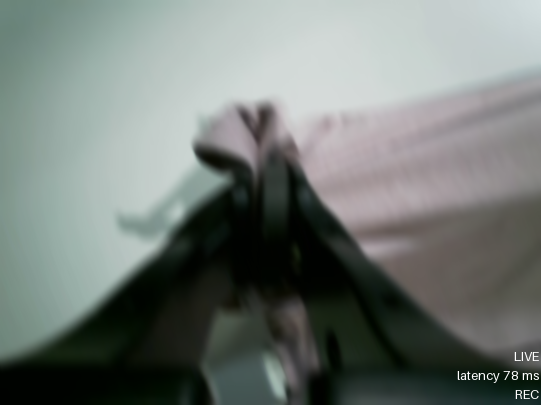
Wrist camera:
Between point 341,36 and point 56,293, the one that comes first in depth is point 341,36.
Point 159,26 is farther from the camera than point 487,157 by 6.5cm.
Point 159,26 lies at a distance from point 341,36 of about 15.6cm.
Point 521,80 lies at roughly 20.5cm from the camera.
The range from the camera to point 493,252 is 19.8cm.
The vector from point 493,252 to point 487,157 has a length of 6.2cm.
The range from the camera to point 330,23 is 23.0cm.
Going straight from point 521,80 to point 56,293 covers 42.0cm.
